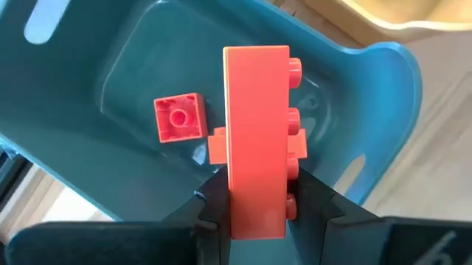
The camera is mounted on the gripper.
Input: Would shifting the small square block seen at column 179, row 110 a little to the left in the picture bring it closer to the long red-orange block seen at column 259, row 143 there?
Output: no
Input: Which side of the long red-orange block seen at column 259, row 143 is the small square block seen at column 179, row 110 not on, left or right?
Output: right
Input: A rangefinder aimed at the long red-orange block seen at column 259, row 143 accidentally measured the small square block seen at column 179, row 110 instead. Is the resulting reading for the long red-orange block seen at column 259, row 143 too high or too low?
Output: too high
